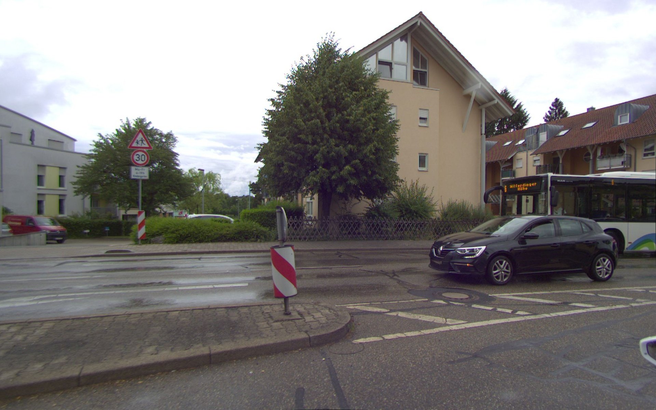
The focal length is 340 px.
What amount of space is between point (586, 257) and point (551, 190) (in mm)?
4939

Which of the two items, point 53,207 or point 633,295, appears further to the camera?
point 53,207

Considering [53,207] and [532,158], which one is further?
[532,158]

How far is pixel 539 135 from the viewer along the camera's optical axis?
41.8 m

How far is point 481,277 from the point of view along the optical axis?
7563mm

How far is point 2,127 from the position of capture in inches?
1205

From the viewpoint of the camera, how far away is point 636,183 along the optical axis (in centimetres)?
1199

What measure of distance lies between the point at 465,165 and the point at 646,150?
788 inches

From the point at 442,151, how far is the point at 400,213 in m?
7.34

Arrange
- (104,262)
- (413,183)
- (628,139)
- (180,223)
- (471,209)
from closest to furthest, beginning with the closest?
(104,262), (180,223), (413,183), (471,209), (628,139)

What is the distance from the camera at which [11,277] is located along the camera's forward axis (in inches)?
266

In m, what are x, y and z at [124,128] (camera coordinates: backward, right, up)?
(-32.60, -19.93, 7.35)

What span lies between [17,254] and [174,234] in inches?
174

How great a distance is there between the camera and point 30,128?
3352 centimetres

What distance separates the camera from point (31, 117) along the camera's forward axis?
115 feet

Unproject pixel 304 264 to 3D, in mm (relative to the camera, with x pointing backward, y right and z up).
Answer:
(-14673, -1136, -2412)

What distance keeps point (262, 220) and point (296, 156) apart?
3528 mm

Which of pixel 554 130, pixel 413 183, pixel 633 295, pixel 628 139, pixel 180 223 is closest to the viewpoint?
pixel 633 295

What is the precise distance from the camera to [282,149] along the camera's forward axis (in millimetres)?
14891

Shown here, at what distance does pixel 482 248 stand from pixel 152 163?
36075mm

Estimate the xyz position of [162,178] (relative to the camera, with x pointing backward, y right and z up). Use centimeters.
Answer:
(-3371, -1688, 276)

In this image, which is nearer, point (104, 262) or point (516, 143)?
point (104, 262)

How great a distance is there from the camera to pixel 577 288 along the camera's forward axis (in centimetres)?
649
